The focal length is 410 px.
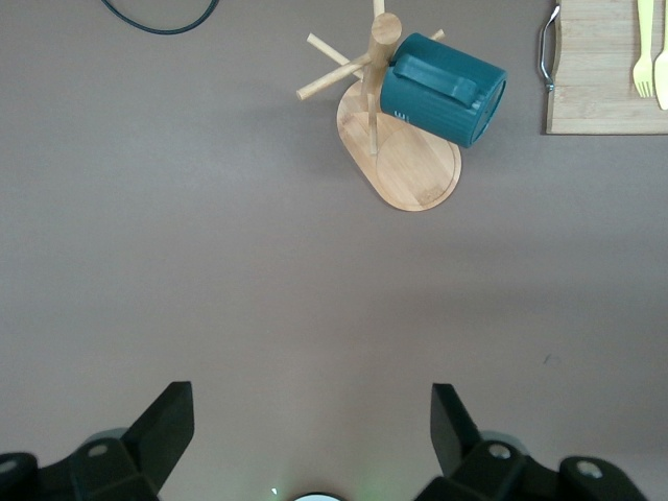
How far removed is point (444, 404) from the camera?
0.438 feet

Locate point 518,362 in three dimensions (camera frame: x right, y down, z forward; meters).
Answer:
(0.299, 0.178, 0.665)

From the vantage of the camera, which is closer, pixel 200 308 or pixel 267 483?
pixel 200 308

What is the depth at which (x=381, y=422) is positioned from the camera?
0.69 m

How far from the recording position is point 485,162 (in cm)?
61.6

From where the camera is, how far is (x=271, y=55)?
59.9 cm

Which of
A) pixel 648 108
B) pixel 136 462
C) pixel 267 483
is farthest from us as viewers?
pixel 267 483

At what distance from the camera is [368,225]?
2.083ft

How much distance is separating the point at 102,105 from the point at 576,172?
0.73m

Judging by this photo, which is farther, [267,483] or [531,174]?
[267,483]

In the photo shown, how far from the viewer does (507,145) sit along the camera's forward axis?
24.09 inches

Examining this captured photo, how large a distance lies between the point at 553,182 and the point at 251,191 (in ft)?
1.53

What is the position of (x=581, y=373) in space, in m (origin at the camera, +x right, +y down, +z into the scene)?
(0.406, 0.196, 0.666)

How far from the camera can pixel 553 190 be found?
621 millimetres

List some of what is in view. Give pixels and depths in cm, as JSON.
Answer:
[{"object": "cup", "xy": [445, 89], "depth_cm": 35.0}]

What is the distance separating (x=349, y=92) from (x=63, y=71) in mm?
435

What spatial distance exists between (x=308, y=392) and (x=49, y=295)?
45.8 centimetres

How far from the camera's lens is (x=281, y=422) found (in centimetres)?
69.0
